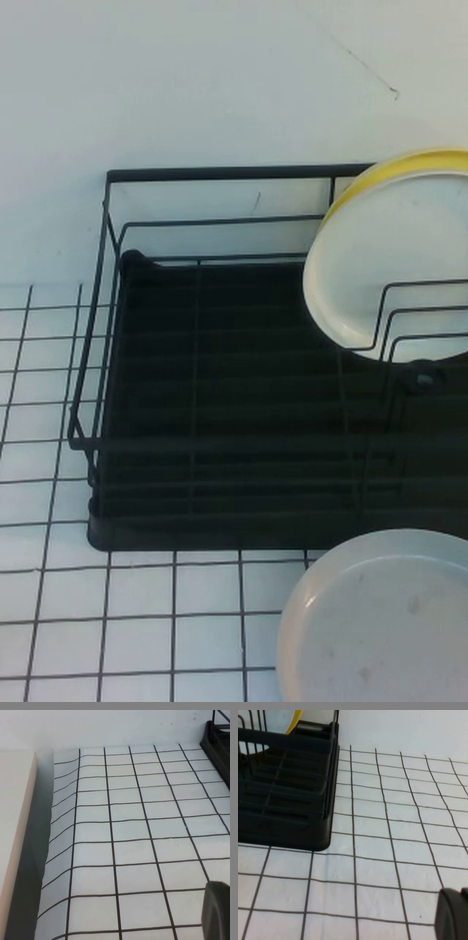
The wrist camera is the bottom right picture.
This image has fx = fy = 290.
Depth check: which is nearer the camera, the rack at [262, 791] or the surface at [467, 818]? The rack at [262, 791].
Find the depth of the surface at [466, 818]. It's about 47.3 cm away.
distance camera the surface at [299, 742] I'd say 28.2 cm.
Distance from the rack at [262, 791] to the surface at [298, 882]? Somewhere around 15.1 cm.
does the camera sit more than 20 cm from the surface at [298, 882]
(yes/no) Yes.
